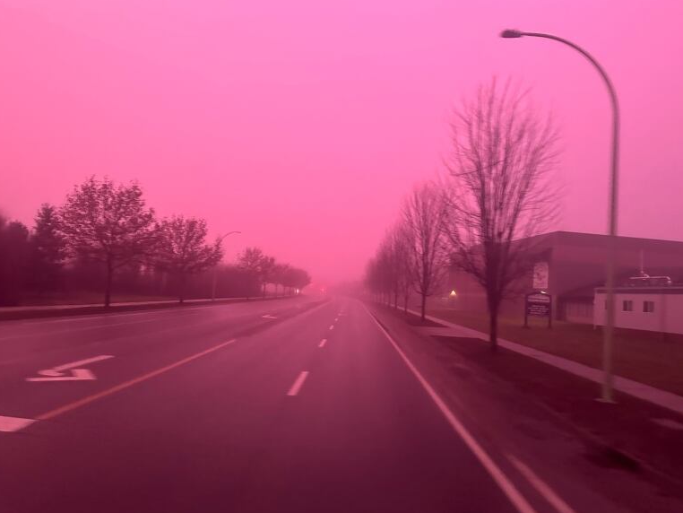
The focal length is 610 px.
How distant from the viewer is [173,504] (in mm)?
5064

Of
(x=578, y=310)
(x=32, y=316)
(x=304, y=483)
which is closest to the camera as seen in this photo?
(x=304, y=483)

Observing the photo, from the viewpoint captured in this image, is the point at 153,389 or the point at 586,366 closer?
the point at 153,389

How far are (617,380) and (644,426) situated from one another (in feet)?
19.7

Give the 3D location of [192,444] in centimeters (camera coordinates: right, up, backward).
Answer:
(-172, -216, -702)

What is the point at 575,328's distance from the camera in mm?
42708

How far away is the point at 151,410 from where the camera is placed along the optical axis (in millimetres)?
8822

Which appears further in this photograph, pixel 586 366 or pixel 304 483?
pixel 586 366

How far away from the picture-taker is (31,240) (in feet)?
194

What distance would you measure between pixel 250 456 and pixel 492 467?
2.62 m

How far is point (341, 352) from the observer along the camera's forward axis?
18.6 m

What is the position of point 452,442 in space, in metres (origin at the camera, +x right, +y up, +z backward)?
(1.40, -2.35, -7.70)

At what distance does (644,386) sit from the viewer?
1376 centimetres

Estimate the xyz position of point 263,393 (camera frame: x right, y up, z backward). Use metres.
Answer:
(-1.39, -2.42, -10.77)

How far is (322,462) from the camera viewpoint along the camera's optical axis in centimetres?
658

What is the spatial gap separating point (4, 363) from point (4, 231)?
4104 cm

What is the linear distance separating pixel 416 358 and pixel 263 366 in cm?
540

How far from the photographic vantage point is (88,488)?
534cm

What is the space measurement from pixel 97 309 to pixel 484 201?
27724 mm

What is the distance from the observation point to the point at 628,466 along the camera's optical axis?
697cm

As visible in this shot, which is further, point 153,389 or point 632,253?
point 632,253

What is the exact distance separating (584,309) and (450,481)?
53.1 meters

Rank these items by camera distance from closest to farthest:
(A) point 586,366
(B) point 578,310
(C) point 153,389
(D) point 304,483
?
(D) point 304,483 < (C) point 153,389 < (A) point 586,366 < (B) point 578,310
